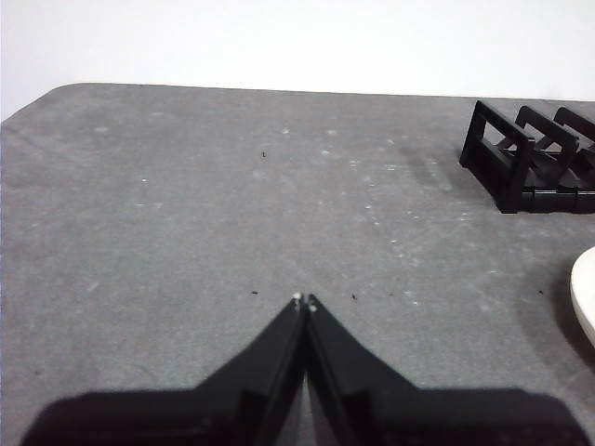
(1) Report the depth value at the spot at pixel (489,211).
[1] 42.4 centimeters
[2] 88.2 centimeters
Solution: 1
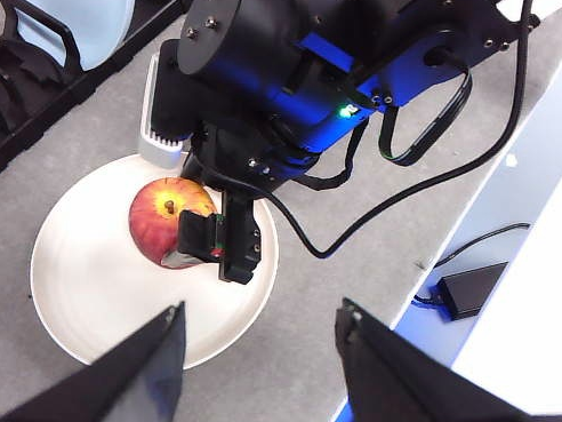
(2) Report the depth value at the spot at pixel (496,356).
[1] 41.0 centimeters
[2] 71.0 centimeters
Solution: 1
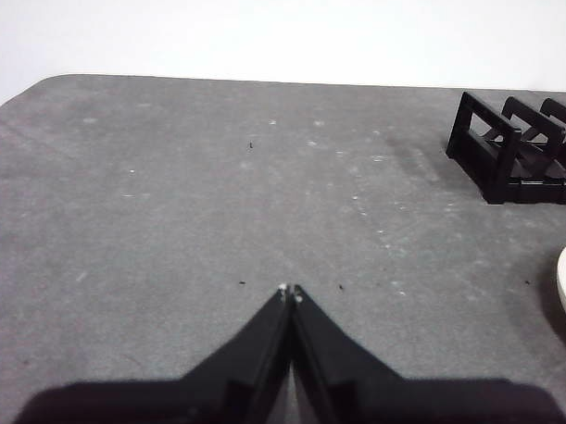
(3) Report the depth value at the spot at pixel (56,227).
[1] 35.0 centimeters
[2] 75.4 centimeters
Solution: 1
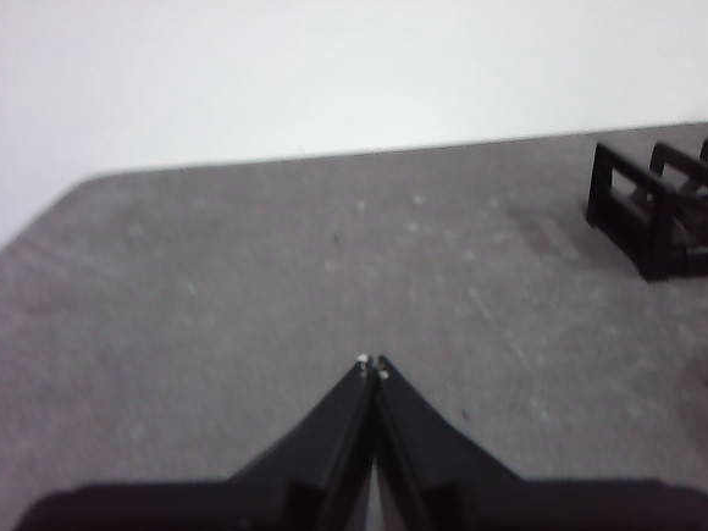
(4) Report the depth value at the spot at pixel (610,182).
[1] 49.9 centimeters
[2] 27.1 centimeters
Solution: 1
